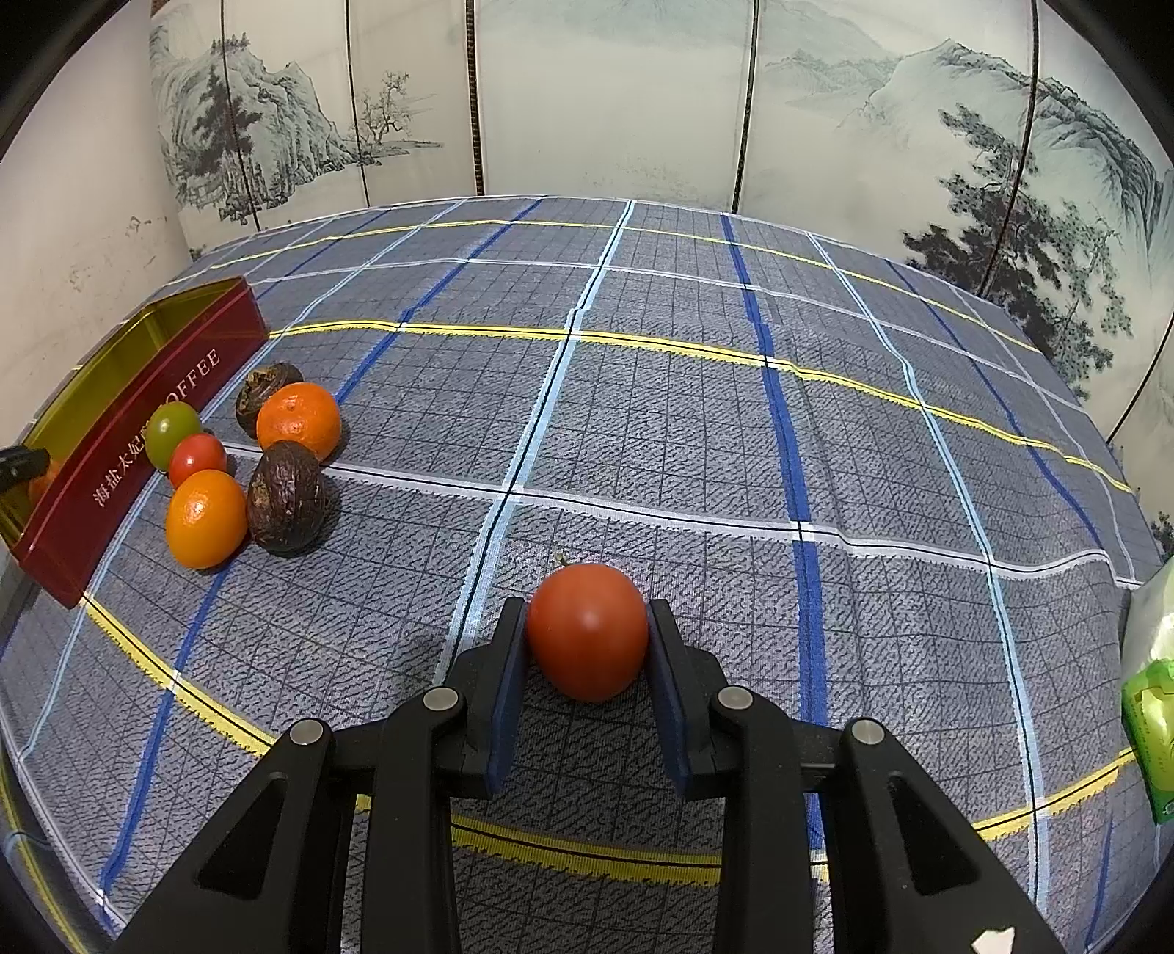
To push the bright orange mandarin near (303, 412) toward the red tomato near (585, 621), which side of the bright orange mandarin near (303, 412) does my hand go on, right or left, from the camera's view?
left
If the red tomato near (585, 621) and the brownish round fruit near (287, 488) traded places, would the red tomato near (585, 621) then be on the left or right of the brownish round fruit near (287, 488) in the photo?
left
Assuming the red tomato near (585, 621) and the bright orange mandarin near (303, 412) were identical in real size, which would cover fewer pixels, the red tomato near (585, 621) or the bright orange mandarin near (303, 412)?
the bright orange mandarin
